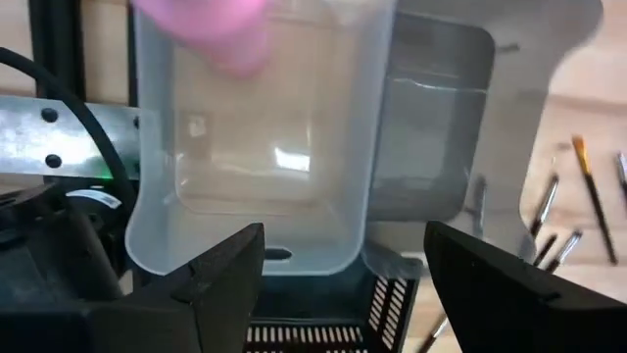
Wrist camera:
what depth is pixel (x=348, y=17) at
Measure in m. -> 0.247 metres
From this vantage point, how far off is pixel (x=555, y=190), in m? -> 0.322 metres
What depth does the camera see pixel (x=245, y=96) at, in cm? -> 24.9 centimetres
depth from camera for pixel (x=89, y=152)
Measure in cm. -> 21.1 centimetres
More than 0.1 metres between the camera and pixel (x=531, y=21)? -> Yes
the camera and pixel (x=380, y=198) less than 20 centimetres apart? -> No
